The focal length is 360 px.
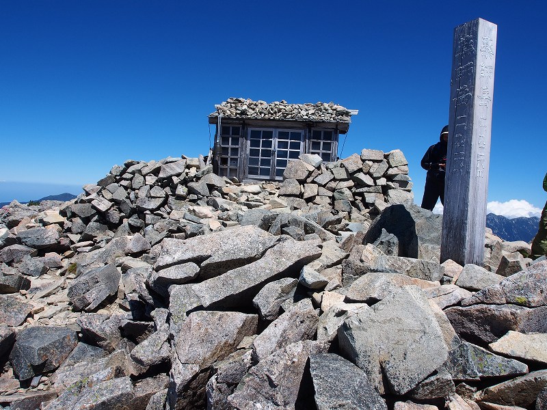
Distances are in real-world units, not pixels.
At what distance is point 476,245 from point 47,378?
6541mm

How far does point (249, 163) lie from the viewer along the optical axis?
15875 millimetres

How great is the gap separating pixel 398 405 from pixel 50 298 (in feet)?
25.1

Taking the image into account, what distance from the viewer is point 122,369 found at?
4777mm

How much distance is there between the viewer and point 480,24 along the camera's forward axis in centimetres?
488

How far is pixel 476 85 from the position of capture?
16.2 ft

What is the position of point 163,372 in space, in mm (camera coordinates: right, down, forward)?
(-1395, 2134, 4621)

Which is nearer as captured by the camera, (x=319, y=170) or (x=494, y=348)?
(x=494, y=348)

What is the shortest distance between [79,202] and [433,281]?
12.8 m

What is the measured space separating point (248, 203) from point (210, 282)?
6985mm

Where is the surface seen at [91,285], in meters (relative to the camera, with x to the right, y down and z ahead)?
(-3.56, 1.57, 7.12)

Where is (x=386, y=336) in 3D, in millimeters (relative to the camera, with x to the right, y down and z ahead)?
(930, 1082, 2988)

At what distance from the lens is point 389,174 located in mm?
12969

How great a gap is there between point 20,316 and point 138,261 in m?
2.34

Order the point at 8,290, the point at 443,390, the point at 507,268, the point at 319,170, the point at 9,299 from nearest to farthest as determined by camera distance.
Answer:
the point at 443,390, the point at 507,268, the point at 9,299, the point at 8,290, the point at 319,170

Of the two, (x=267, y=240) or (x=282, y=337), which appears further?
(x=267, y=240)

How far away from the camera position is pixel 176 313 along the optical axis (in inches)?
176

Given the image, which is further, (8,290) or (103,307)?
(8,290)

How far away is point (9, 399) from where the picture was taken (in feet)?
16.0

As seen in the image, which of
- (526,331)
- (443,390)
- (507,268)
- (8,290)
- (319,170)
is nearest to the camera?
(443,390)

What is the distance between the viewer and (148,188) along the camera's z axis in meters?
13.1

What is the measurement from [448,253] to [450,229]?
33 centimetres

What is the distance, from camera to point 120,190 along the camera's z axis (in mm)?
13367
